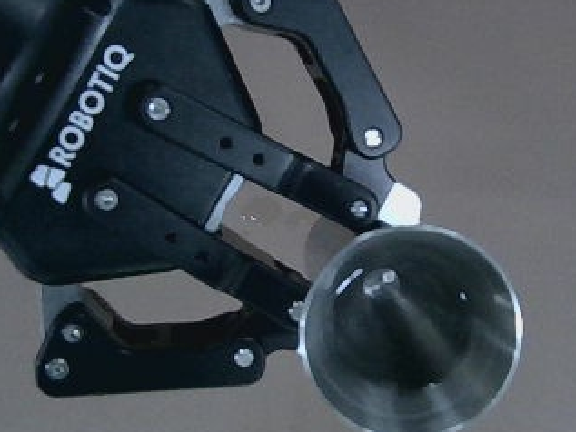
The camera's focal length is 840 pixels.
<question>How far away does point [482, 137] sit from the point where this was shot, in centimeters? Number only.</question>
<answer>44.2</answer>
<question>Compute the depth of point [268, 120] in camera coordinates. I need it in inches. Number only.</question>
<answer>17.9</answer>
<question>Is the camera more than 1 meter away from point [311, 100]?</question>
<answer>nope</answer>
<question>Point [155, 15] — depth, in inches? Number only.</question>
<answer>8.0</answer>
